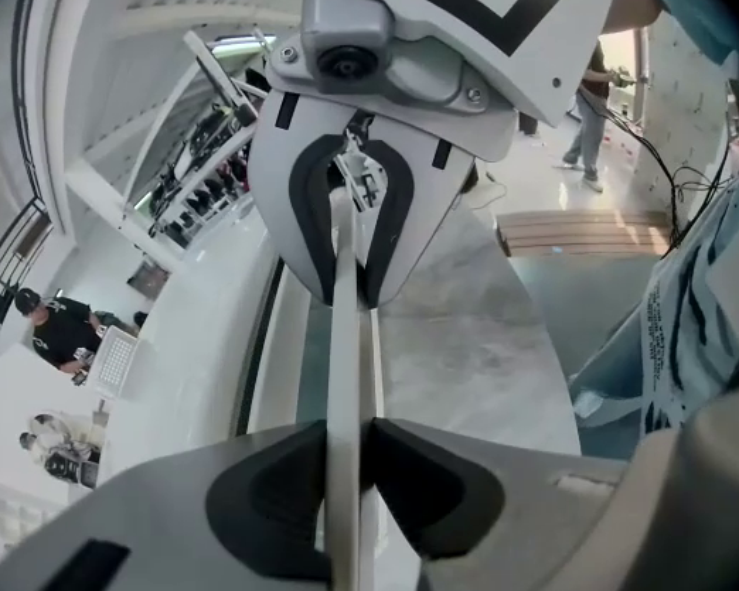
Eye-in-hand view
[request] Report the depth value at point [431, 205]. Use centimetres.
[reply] 10 centimeters.
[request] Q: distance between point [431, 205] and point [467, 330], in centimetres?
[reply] 27 centimeters.
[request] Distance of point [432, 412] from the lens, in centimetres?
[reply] 27 centimeters.
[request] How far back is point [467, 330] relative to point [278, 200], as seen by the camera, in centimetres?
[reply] 22 centimeters.
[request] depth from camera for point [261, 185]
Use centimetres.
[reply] 10 centimeters.
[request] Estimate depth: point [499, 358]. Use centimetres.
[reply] 28 centimeters.
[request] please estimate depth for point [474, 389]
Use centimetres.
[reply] 27 centimeters.
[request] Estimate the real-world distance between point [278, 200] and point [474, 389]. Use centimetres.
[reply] 31 centimeters.
